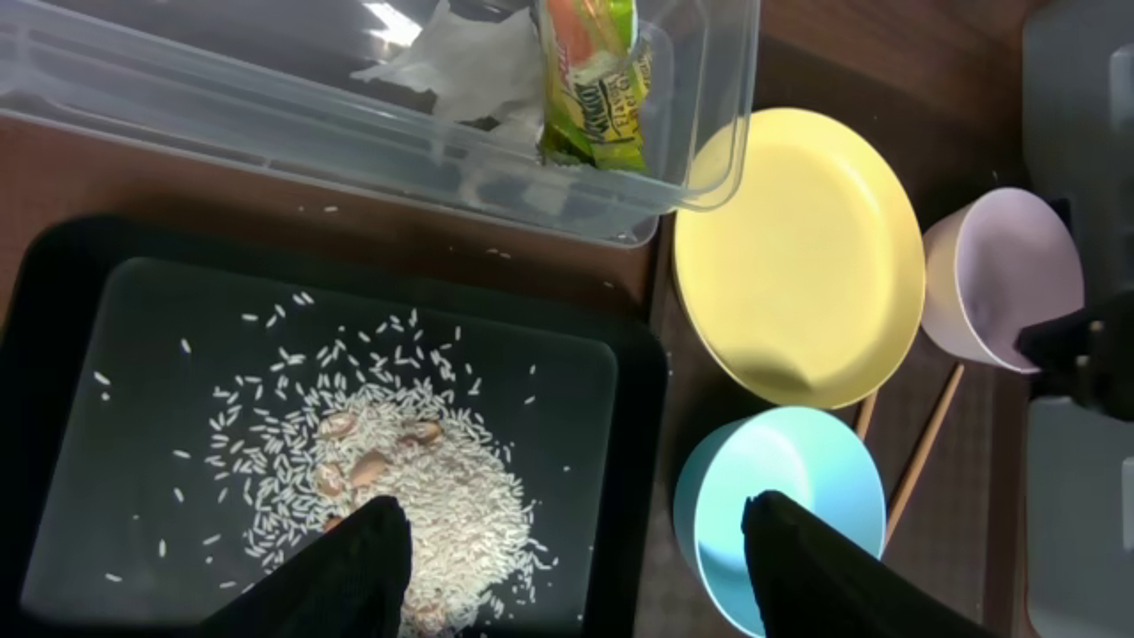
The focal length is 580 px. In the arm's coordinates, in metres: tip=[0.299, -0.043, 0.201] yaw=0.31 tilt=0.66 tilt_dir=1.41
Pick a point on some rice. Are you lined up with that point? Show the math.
Rice: pixel (408, 479)
Spot straight below the gripper: (432, 432)
Error right in the image ≈ -0.010 m
Error up in the image ≈ -0.022 m
Image right, in the arm's axes = (cos(yaw), sin(yaw)) = (cos(0.31), sin(0.31)) = (0.952, 0.305)
Image up, in the arm's axes = (-sin(yaw), cos(yaw)) = (-0.305, 0.952)
Move = error right · image right + error up · image up = -0.010 · (0.952, 0.305) + (-0.022) · (-0.305, 0.952) = (-0.003, -0.024) m
Goal = tip + move = (0.299, -0.043) + (-0.003, -0.024) = (0.296, -0.067) m
Distance to move = √((-0.003)² + (-0.024)²) = 0.024 m
Lined up (within 0.02 m)? 0.024 ≥ 0.02, so no
